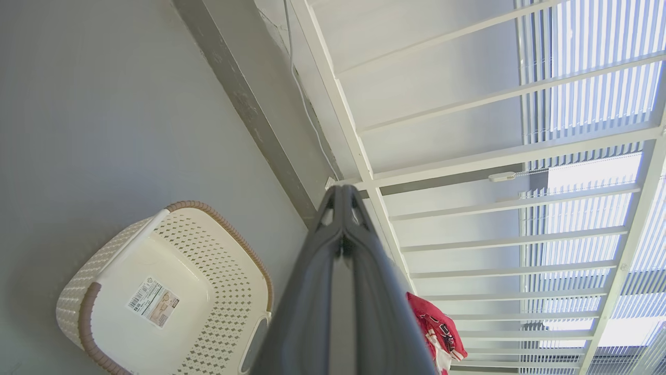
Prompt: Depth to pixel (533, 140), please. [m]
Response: Roughly 0.856 m from the viewpoint.

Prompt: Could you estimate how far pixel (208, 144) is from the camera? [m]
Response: I'd say 0.602 m.

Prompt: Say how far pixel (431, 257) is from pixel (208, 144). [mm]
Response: Straight line: 1091 mm.

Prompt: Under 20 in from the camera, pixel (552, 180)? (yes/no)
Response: no

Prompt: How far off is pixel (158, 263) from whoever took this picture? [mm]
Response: Close to 447 mm.

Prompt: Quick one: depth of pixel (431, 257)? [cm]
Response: Roughly 121.6 cm.

